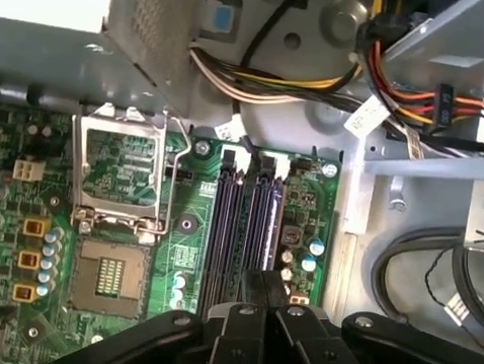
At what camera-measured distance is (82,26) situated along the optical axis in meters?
0.080

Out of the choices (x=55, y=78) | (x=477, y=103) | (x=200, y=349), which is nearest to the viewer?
(x=200, y=349)

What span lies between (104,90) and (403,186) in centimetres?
17.8

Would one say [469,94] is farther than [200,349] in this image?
Yes

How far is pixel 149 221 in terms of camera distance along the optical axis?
8.65 inches

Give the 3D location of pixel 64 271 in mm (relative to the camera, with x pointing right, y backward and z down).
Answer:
(-100, -224, 50)

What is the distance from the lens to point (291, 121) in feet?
0.770

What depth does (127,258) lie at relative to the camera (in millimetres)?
222

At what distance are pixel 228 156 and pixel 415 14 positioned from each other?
105 mm

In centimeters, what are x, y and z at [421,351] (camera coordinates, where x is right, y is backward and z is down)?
(4.3, -9.6, 4.0)

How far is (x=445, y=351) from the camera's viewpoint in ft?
0.314

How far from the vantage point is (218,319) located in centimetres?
12.1

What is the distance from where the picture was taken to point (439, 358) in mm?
92

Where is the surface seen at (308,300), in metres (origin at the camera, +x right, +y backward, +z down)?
(0.036, -0.220, 0.065)

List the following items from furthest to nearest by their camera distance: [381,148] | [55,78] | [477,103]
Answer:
[381,148], [477,103], [55,78]

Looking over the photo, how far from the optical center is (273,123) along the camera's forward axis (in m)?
0.234

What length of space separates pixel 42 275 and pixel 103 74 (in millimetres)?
139

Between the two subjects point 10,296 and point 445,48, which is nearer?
point 445,48

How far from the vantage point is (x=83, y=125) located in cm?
19.9

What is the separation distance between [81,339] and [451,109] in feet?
0.773

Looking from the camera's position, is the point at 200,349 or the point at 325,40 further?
the point at 325,40

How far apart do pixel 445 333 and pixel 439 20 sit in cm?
19.1

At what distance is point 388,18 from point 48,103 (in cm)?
18.2
